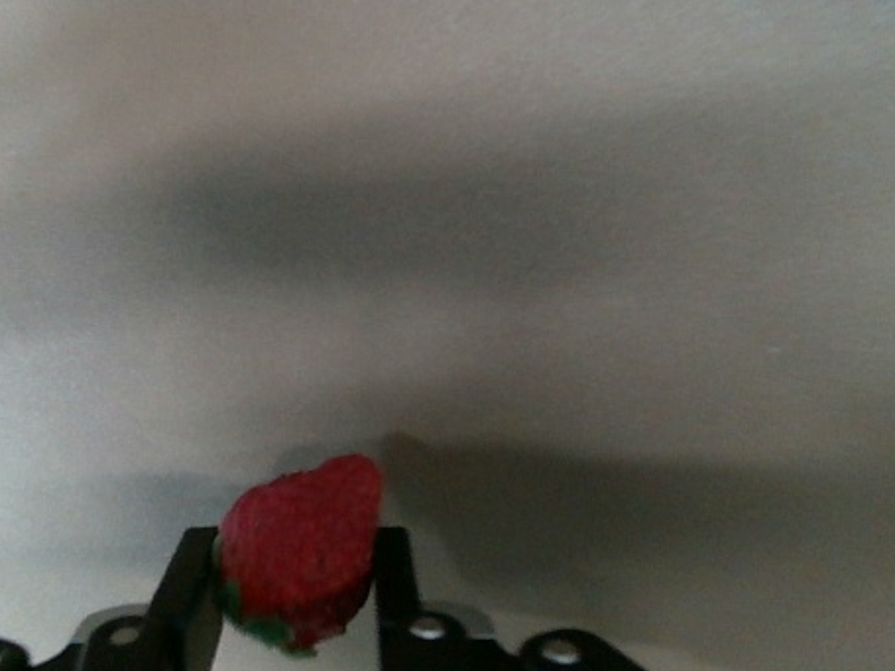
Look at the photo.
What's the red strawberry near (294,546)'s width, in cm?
2.8
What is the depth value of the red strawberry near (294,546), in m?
0.133
